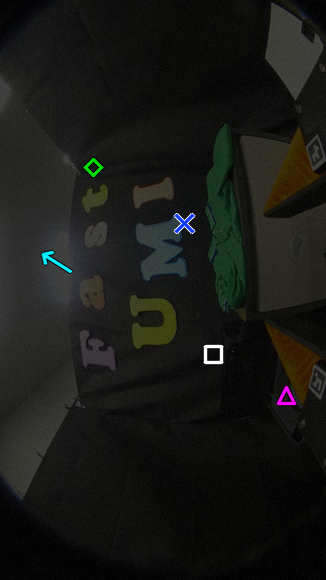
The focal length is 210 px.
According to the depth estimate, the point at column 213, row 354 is 107 centimeters from the camera.
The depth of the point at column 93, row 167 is 119 centimeters.
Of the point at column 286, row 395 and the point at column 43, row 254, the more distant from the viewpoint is the point at column 43, row 254.
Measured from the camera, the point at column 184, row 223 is 110 centimeters away.
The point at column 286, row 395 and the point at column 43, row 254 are 296 centimeters apart.
